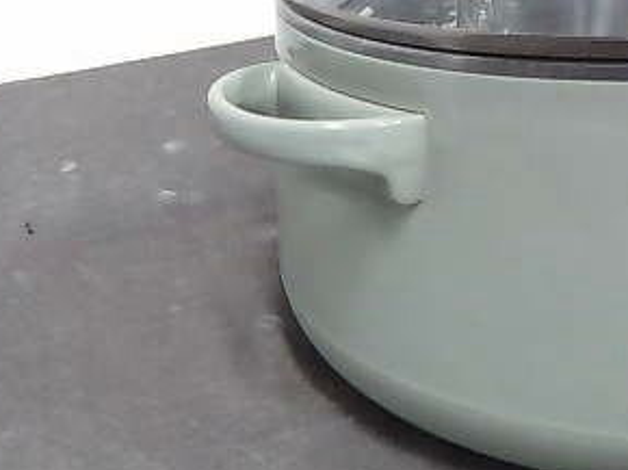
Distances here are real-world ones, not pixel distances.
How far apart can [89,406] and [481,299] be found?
0.536 ft

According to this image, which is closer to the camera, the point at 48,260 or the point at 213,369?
the point at 213,369

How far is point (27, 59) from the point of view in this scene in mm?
770

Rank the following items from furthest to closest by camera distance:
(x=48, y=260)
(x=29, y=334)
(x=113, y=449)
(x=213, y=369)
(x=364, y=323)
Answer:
(x=48, y=260) → (x=29, y=334) → (x=213, y=369) → (x=113, y=449) → (x=364, y=323)

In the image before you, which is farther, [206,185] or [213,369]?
[206,185]

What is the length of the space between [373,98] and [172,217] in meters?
0.253

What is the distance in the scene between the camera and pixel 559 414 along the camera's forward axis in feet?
0.912

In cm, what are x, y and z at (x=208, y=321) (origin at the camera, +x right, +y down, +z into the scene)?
(-4.4, 3.6, 41.5)

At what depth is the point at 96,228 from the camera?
0.508 metres

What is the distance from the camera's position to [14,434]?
1.148 ft

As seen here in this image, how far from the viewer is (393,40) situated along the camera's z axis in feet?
0.879

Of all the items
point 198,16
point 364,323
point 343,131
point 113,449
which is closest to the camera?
point 343,131

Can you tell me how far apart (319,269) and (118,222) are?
214 mm

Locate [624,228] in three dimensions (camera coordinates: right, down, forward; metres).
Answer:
(0.074, -0.001, 0.251)

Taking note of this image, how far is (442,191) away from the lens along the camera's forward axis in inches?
10.65

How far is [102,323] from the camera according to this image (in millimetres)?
419

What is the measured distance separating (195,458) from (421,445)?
7.7 cm

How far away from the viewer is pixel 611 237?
0.253m

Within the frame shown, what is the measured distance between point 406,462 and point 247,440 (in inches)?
2.19

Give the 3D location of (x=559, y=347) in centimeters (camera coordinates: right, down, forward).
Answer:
(6.5, 3.0, 27.0)

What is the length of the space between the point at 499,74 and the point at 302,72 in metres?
0.073

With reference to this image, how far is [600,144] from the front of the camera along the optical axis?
245 mm

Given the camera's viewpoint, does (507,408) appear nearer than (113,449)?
Yes
